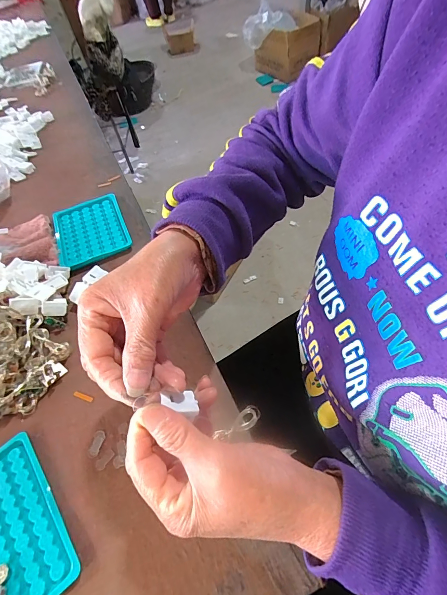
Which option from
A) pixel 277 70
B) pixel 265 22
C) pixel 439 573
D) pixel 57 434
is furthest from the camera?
pixel 277 70

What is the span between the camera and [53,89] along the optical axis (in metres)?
0.812

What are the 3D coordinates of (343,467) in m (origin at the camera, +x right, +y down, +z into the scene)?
(0.080, 0.113, 0.215)

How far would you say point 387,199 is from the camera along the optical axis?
0.210m

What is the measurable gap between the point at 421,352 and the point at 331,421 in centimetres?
14.0

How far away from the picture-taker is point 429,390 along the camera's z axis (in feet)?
0.591

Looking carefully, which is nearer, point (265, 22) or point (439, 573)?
point (439, 573)

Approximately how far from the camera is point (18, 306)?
347 mm

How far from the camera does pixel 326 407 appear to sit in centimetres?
31.5

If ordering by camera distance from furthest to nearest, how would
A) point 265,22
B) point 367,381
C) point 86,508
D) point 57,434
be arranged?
point 265,22 → point 57,434 → point 86,508 → point 367,381

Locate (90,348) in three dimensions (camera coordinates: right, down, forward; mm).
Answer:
(-82, 31, 199)

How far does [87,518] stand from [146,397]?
14.6 cm

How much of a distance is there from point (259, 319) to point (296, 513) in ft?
3.293

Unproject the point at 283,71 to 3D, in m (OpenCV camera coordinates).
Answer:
(0.438, -1.653, 2.349)

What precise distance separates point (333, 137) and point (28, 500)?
392 mm

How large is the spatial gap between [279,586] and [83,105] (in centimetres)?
90.2

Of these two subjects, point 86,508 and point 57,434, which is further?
point 57,434

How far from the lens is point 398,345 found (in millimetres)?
210

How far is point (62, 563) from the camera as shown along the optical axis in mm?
238

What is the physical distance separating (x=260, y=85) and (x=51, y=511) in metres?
2.733

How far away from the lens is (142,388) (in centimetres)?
19.0

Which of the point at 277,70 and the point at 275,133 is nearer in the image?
the point at 275,133

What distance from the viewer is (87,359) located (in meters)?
0.197
